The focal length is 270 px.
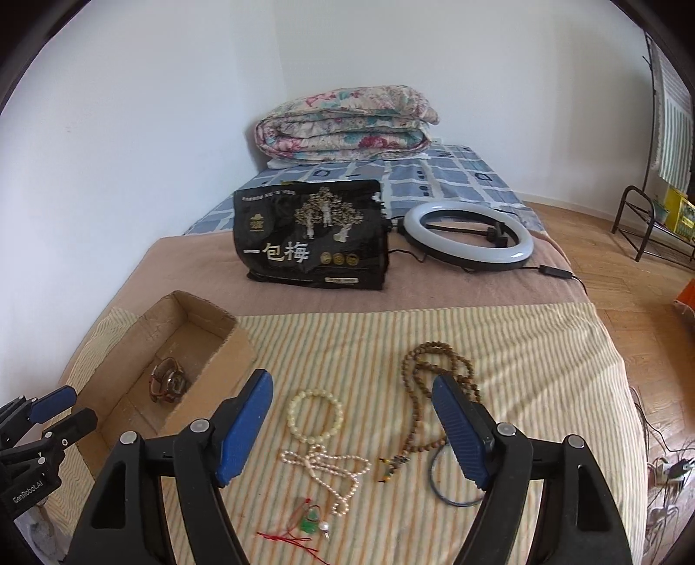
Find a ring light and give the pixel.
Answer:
(467,237)

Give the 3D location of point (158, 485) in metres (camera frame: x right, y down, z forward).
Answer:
(-0.064, 0.061, 0.055)

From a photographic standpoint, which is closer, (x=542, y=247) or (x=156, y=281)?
(x=542, y=247)

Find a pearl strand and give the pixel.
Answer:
(330, 470)

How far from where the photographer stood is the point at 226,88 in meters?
0.710

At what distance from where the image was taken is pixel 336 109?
32.30 inches

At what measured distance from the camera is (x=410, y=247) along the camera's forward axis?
17.73 inches

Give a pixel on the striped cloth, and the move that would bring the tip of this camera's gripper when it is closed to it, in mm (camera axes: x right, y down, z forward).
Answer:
(521, 348), offset (204, 19, 139)

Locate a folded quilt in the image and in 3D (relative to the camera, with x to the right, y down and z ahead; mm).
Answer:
[343, 124], at (-24, -700, 888)

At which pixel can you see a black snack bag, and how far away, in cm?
(311, 235), 36.5 cm

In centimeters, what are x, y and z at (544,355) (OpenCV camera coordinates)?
(23.4, 6.4, 25.6)

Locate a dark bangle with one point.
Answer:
[448, 491]

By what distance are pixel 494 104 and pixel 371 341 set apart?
1.537 meters

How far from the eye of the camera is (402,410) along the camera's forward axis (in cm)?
24.2

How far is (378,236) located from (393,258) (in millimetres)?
108

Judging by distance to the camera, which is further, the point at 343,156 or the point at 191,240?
the point at 343,156

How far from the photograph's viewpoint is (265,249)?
0.388 m

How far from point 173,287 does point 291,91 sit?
136.4 cm

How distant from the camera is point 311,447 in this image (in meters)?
0.223

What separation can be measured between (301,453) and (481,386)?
19.4 cm

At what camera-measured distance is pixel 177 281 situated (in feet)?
1.512

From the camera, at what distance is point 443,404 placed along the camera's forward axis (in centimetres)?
9.6

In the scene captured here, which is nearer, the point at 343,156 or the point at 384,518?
the point at 384,518
